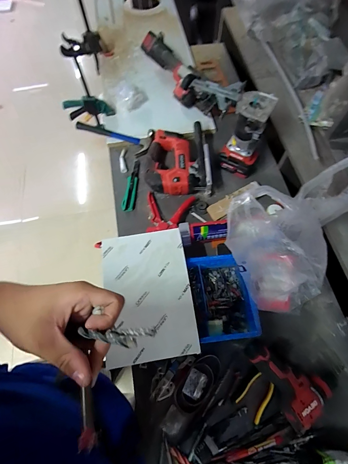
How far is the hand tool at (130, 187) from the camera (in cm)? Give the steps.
Edge pixels: (137, 160), (127, 211)
Physical size across the view ≈ 17.2 cm
Size in the image = sqrt((137 - 127)^2 + (211 - 160)^2) = 52 px
Focal length ≈ 260 px
Distance = focal length * physical size / size in the image = 260 * 17.2 / 52 = 86.0 cm
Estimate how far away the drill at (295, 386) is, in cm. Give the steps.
Edge pixels: (244, 351), (332, 395)
Physical size across the view ≈ 22.8 cm
Size in the image = sqrt((332 - 244)^2 + (395 - 351)^2) = 98 px
Distance = focal length * physical size / size in the image = 260 * 22.8 / 98 = 60.5 cm
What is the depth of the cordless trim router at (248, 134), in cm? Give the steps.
Edge pixels: (261, 91), (232, 173)
Physical size across the view ≈ 25.9 cm
Size in the image = sqrt((261 - 232)^2 + (173 - 91)^2) = 87 px
Distance = focal length * physical size / size in the image = 260 * 25.9 / 87 = 77.4 cm
